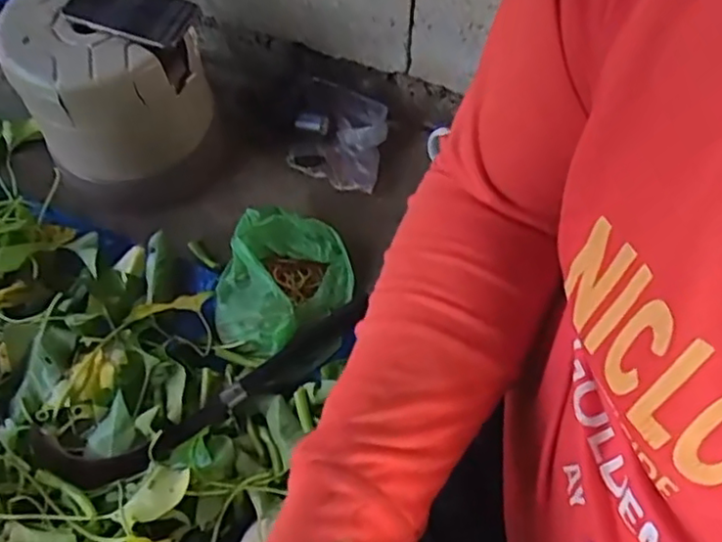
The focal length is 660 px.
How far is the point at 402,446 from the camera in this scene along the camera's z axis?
0.296 metres

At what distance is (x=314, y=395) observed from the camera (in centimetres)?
78.7

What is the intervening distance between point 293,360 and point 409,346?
0.510 meters

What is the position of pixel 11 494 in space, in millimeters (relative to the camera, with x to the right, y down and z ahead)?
(-362, 231, 680)

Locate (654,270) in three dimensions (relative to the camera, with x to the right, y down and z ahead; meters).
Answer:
(0.106, 0.000, 0.236)

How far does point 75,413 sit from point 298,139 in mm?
508

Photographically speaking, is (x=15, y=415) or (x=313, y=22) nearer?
(x=15, y=415)

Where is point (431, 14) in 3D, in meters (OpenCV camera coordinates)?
(0.095, -0.344, 0.880)

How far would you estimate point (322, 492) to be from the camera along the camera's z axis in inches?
10.70

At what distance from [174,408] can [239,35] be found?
59.6 centimetres

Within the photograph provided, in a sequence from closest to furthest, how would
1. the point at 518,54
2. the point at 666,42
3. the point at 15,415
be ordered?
the point at 666,42
the point at 518,54
the point at 15,415

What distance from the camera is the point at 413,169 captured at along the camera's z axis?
100.2cm

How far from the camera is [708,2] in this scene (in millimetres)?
189

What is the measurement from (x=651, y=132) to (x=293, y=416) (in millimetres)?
624

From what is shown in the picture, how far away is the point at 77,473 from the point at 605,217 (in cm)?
64.3

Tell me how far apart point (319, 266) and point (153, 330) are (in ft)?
0.758

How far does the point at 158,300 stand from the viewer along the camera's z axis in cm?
85.6

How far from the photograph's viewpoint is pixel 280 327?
79.2 cm

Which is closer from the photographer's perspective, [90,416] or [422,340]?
[422,340]

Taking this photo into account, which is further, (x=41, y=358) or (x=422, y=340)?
(x=41, y=358)

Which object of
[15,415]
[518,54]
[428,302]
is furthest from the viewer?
[15,415]

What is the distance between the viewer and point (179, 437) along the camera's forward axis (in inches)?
29.10

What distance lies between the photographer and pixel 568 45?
0.261 meters
